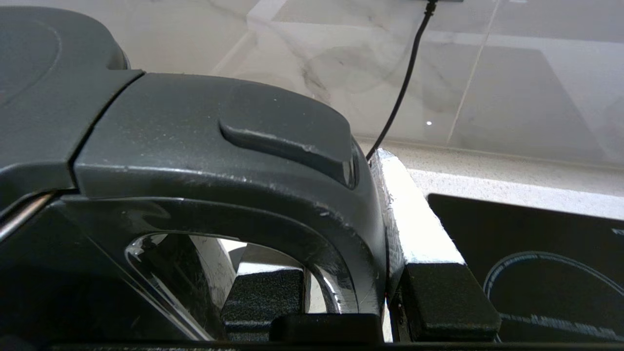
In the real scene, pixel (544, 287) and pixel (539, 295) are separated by 1.5 cm, point to point.
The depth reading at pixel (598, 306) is 40.6 cm.
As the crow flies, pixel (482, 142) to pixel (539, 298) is 23.4 cm.
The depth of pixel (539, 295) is 41.9 cm.
